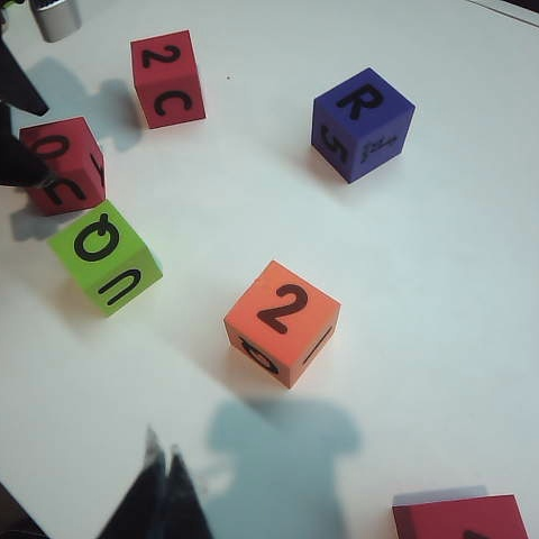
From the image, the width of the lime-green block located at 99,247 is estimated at 5 cm.
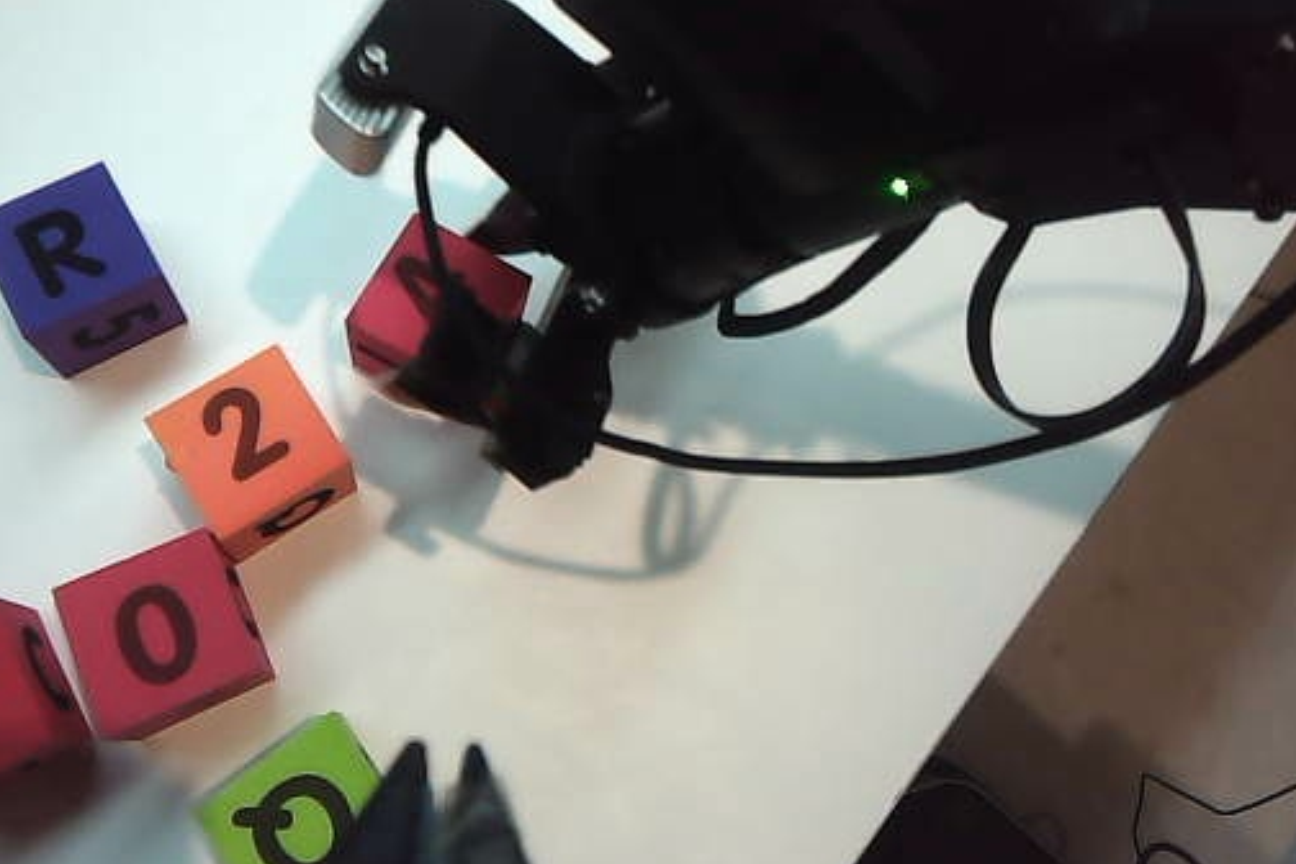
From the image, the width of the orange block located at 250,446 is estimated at 5 cm.
